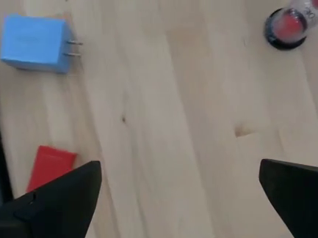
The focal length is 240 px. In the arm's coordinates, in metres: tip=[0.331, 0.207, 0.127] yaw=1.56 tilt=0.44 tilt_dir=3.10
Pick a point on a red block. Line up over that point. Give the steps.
Red block: at (51, 168)
Spot straight below the gripper: (170, 159)
Offset right in the image ≈ -0.115 m
Offset up in the image ≈ -0.008 m
Image right, in the arm's axes = (cos(yaw), sin(yaw)) = (cos(1.56), sin(1.56)) = (0.011, 1.000)
Image up, in the arm's axes = (-sin(yaw), cos(yaw)) = (-1.000, 0.011)
Move = offset right × image right + offset up × image up = -0.115 × (0.011, 1.000) + (-0.008) × (-1.000, 0.011) = (0.007, -0.115) m
New position = tip + move = (0.331, 0.207) + (0.007, -0.115) = (0.338, 0.092) m
Distance to move = √(0.007² + (-0.115)²) = 0.115 m
Lined up already (within 0.02 m)? 0.115 ≥ 0.02, so no
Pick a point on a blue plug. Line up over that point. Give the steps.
Blue plug: at (34, 44)
Spot straight below the gripper: (170, 159)
Offset right in the image ≈ -0.127 m
Offset up in the image ≈ 0.108 m
Image right, in the arm's axes = (cos(yaw), sin(yaw)) = (cos(1.56), sin(1.56)) = (0.011, 1.000)
Image up, in the arm's axes = (-sin(yaw), cos(yaw)) = (-1.000, 0.011)
Move = offset right × image right + offset up × image up = -0.127 × (0.011, 1.000) + 0.108 × (-1.000, 0.011) = (-0.109, -0.126) m
New position = tip + move = (0.331, 0.207) + (-0.109, -0.126) = (0.222, 0.081) m
Distance to move = √((-0.109)² + (-0.126)²) = 0.167 m
Lined up already (within 0.02 m)? 0.167 ≥ 0.02, so no
